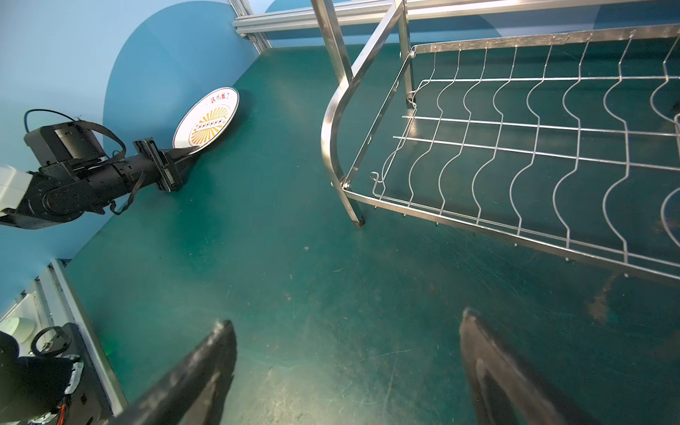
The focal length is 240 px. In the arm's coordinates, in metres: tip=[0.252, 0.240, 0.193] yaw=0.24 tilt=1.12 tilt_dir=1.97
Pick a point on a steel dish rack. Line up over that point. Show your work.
Steel dish rack: pixel (331, 120)
Spot straight below the gripper: (396, 360)
Offset right in the image ~ -0.016 m
Offset up in the image ~ 0.169 m
Image right, in the arm's axes = (cos(yaw), sin(yaw)) = (cos(0.24), sin(0.24)) = (0.971, 0.238)
Image up, in the arm's axes = (-sin(yaw), cos(yaw)) = (-0.238, 0.971)
Move = offset right * image right + offset up * image up = -0.016 * (0.971, 0.238) + 0.169 * (-0.238, 0.971) = (-0.056, 0.160) m
Target = tip + move = (0.252, 0.240) + (-0.056, 0.160) = (0.196, 0.400) m
Length of the move = sqrt((-0.056)**2 + 0.160**2) = 0.170 m
Lined up before the move (within 0.02 m)? 0.170 >= 0.02, so no
